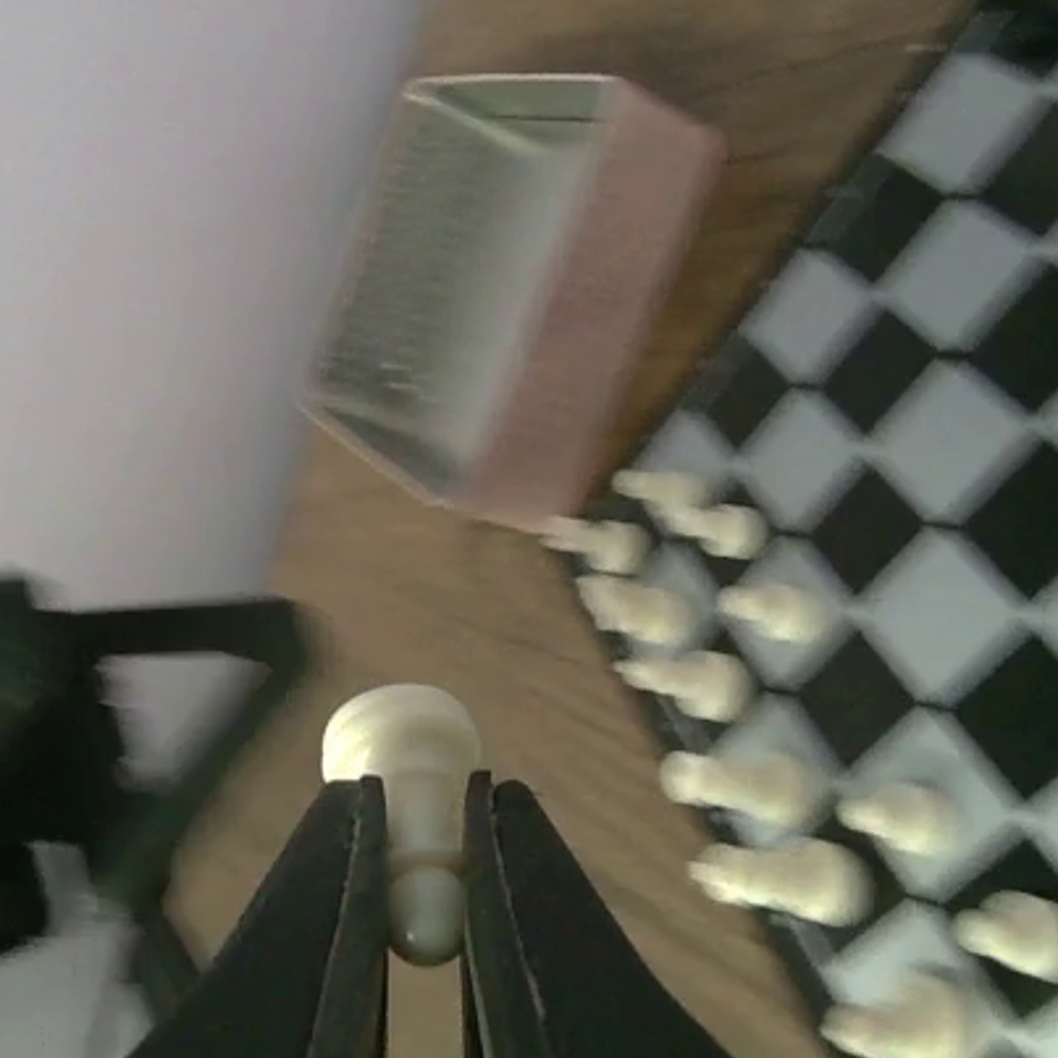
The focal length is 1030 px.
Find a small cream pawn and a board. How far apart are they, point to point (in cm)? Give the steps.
Small cream pawn: at (1027, 933), depth ≈ 21.0 cm
Board: at (975, 408), depth ≈ 24.9 cm
Difference in the image plane ≈ 11.2 cm
Depth difference = 24.9 − 21.0 = 3.9 cm
Total distance = √(difference in the image plane² + depth difference²) = √(11.2² + 3.9²) = 11.9 cm
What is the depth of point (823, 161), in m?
0.326
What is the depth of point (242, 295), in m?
0.683
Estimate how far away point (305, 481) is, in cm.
58.6
